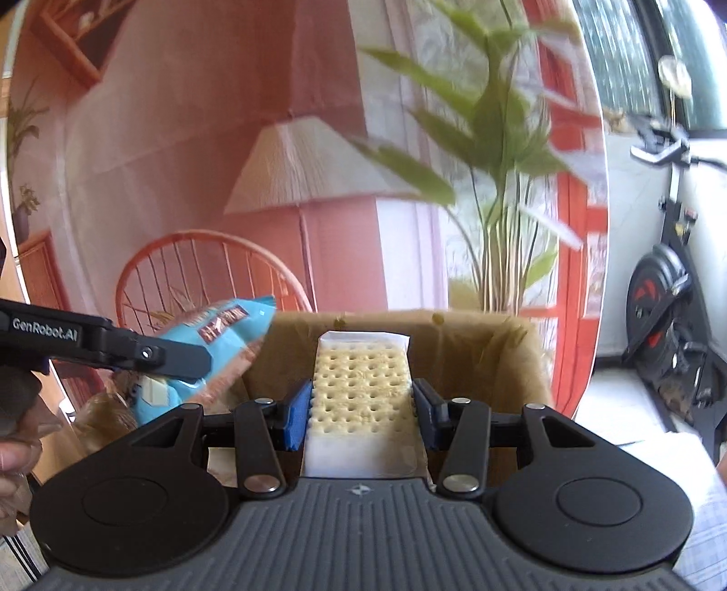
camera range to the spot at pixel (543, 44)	34.8 cm
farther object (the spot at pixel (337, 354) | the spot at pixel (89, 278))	the spot at pixel (89, 278)
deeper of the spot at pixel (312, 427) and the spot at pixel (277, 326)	the spot at pixel (277, 326)
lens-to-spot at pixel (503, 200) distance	44.0 cm
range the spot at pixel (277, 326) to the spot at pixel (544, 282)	40.5 cm
